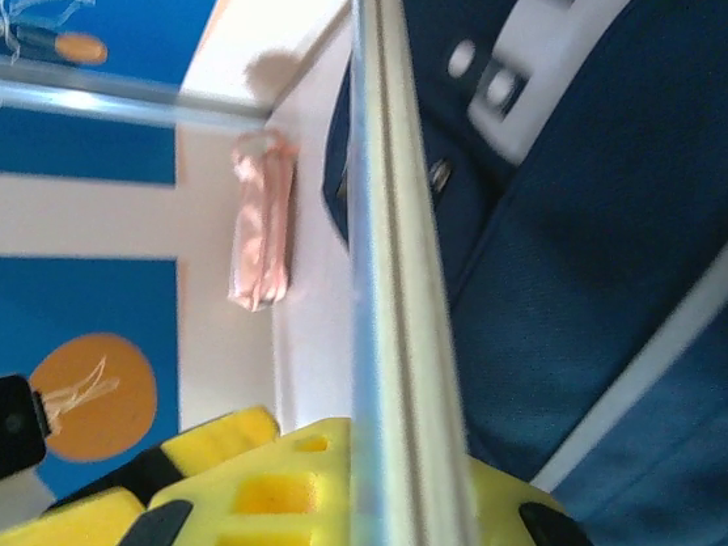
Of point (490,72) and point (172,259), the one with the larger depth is point (172,259).
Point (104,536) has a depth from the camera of 5 inches.
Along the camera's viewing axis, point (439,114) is 12 inches out.
